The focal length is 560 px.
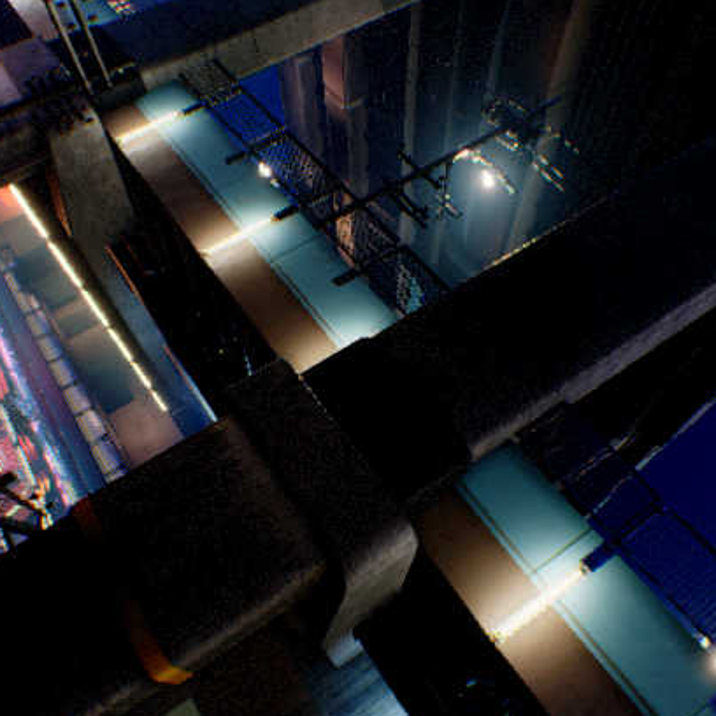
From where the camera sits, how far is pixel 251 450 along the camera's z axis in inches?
375

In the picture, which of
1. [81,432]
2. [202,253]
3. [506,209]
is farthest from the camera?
[81,432]

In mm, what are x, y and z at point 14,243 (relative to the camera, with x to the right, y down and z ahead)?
(-31885, -10401, 52522)

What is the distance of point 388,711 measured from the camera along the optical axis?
15.2 metres

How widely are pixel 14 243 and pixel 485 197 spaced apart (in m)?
45.2

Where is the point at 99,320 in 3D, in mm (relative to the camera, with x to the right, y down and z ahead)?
(-31753, -4317, 68586)

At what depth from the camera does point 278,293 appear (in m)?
12.5

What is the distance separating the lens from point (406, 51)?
28446 millimetres

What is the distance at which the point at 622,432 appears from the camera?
25.9m

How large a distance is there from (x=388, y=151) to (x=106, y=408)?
4287cm

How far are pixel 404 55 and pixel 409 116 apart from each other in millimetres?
2982

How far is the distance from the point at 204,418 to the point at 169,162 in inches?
659

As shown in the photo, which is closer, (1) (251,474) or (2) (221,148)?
(1) (251,474)

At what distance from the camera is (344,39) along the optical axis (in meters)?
29.9

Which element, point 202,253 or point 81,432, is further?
point 81,432

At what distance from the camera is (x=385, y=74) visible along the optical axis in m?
30.6

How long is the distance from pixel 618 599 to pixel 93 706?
26.6ft

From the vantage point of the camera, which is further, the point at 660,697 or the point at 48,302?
the point at 48,302

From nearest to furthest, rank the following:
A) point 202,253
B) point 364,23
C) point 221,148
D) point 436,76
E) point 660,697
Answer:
1. point 660,697
2. point 202,253
3. point 221,148
4. point 364,23
5. point 436,76

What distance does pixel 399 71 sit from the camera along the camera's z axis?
98.4 ft

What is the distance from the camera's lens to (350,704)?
15.3 m

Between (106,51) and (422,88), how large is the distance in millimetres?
15270

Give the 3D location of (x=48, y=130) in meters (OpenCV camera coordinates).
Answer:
(-8.08, -5.82, 15.08)
